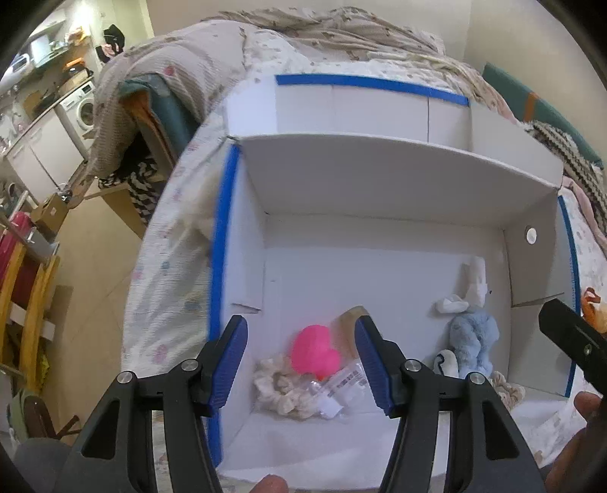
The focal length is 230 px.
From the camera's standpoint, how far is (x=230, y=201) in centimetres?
14.0

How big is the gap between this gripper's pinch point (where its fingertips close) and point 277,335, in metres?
0.104

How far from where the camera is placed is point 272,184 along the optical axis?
0.196m

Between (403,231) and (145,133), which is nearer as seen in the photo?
(403,231)

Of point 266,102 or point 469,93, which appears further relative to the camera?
point 469,93

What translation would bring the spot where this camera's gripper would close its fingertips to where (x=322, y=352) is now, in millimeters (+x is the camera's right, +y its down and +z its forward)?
(19, 45, 57)

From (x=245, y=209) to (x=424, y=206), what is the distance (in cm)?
17.5

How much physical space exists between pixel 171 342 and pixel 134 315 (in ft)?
0.230

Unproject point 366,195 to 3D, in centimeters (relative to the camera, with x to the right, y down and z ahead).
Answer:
(6.1, -5.8, 20.6)

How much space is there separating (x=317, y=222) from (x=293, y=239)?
0.106 ft

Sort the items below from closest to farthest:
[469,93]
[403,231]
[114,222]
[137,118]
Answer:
1. [403,231]
2. [137,118]
3. [469,93]
4. [114,222]

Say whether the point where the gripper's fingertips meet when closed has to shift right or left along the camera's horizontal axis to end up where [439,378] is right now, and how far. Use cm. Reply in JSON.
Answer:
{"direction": "right", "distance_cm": 4.9}

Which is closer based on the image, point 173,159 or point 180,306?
point 180,306

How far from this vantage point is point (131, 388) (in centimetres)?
6.0

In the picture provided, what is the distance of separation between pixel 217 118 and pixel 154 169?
0.237 m

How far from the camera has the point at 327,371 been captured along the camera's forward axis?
19.0cm

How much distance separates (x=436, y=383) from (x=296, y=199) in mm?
196

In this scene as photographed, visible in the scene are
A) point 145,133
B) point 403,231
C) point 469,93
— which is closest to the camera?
point 403,231

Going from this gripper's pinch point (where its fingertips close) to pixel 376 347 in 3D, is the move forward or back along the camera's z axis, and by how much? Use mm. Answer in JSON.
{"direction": "back", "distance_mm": 44}

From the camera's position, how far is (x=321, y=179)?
187 mm

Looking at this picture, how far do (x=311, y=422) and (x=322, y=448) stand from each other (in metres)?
0.033

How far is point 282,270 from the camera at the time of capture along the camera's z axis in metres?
0.241

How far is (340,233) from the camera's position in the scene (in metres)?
0.247

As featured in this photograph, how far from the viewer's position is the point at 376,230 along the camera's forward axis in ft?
0.806

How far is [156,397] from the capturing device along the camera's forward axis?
0.061 meters

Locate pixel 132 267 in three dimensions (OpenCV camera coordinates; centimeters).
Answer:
(-76.2, 4.3, 85.5)

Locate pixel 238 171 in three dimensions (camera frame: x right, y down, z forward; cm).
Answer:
(-4.3, -6.0, 15.0)
